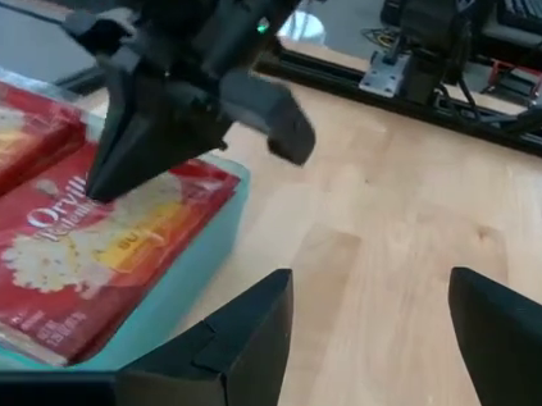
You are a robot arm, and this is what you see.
Which way is the popcorn bag at column 42, row 270, left or right of the gripper jaws?
left

In the direction the fingers point, how far is the popcorn bag at column 42, row 270 ahead of the jaws?
9.8 cm

